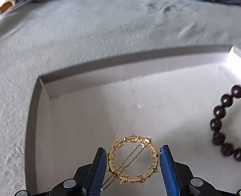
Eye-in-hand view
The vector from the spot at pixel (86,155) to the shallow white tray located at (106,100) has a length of 70 mm.
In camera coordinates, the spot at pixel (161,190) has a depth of 116 mm.
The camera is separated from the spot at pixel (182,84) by 203 mm.
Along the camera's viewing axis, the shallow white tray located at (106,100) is 189 mm out.
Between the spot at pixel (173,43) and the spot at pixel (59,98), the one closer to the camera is the spot at pixel (59,98).
